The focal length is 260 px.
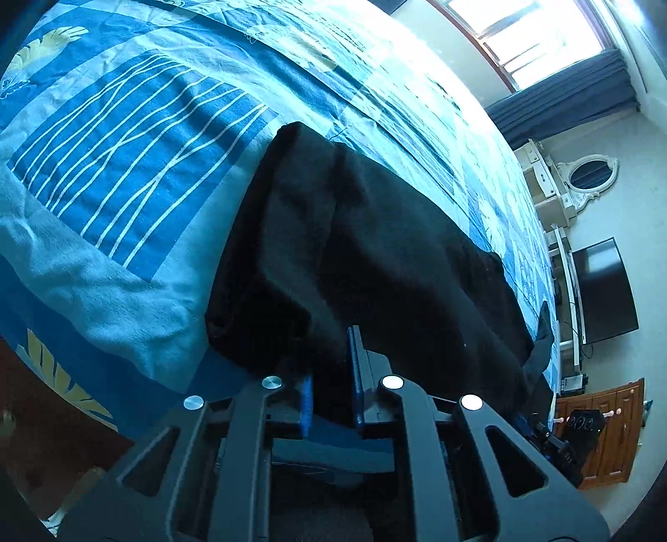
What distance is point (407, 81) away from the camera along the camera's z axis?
0.397m

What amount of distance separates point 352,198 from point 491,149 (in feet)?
2.793

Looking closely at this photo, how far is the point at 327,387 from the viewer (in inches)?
4.27

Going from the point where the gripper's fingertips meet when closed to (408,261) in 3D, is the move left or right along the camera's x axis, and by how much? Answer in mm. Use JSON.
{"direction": "right", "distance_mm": 47}

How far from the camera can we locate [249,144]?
0.478 feet

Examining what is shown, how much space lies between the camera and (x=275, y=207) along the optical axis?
0.118 metres

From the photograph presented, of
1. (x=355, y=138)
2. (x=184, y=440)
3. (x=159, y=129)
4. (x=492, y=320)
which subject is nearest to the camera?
(x=184, y=440)

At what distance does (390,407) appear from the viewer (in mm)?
69

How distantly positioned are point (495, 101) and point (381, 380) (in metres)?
3.437

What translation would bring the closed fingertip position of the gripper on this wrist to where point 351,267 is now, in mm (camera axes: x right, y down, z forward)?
(10, -36, 3)

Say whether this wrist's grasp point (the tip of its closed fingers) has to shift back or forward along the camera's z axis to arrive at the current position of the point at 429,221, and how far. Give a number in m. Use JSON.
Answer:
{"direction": "forward", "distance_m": 0.060}

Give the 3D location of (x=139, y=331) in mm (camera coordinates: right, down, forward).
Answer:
(-87, 28, 89)

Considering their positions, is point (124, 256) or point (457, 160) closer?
point (124, 256)

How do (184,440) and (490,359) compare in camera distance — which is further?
(490,359)

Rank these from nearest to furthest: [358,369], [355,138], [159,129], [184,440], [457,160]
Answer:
1. [184,440]
2. [358,369]
3. [159,129]
4. [355,138]
5. [457,160]

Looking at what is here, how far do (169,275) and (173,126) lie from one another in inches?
3.75

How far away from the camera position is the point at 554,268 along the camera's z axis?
5.274 ft

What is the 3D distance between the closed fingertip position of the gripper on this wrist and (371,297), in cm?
2.9

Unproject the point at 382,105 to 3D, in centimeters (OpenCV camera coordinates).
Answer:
(6.2, -20.9, 27.6)

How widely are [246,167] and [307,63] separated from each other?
0.628 ft

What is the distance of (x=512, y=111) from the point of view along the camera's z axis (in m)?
1.966

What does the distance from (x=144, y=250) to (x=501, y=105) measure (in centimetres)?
328.0

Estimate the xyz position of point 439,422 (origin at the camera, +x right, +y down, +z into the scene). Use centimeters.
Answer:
(3.2, 4.6, 6.3)

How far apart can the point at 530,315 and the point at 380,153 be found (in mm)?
484

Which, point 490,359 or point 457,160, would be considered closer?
point 490,359

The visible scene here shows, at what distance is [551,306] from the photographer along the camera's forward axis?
68.8 cm

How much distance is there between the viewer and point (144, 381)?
89 millimetres
